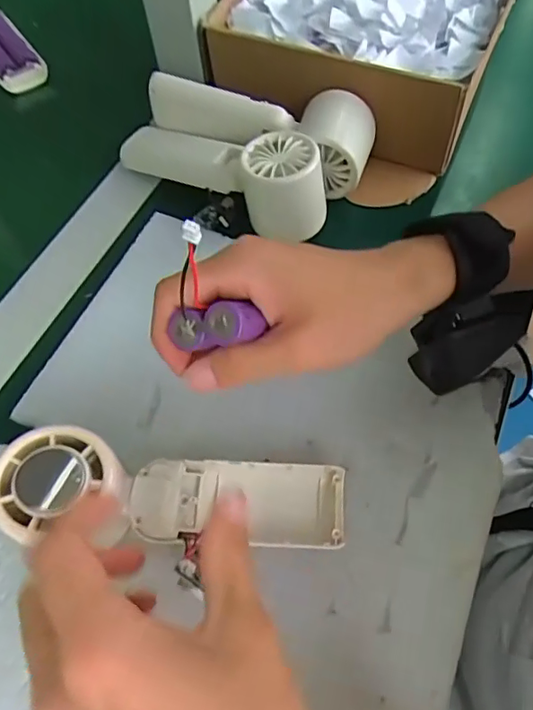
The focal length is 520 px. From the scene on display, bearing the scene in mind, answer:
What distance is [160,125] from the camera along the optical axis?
16.94 inches

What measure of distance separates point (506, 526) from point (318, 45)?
393 millimetres

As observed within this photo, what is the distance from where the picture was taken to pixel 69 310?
1.226 ft

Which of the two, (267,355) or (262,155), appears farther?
(262,155)

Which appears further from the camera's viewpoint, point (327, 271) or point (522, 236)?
point (522, 236)

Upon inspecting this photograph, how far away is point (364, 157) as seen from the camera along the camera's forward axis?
0.398 m

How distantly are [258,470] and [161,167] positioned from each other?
257 millimetres

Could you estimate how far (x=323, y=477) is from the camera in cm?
27.1

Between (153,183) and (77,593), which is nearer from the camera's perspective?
(77,593)

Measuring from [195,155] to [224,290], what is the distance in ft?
0.678

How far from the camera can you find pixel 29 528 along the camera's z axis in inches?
9.19

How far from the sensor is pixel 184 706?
138 millimetres

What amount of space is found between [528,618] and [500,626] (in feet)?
0.113

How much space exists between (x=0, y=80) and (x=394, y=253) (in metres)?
0.417

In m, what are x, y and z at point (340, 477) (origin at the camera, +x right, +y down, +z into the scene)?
(0.039, 0.065, 0.268)

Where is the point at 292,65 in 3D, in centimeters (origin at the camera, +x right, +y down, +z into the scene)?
(2.0, -21.0, 40.1)

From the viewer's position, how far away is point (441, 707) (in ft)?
0.738

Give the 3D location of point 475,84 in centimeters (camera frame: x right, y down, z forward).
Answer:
(15.2, -19.4, 38.5)

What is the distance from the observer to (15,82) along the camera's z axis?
0.494 metres

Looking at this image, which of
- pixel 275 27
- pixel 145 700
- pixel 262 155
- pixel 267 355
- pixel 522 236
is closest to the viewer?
pixel 145 700

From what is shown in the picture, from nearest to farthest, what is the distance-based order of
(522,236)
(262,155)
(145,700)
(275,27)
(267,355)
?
(145,700)
(267,355)
(522,236)
(262,155)
(275,27)

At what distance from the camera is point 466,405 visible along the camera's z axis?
12.22 inches

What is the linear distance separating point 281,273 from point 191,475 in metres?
0.118
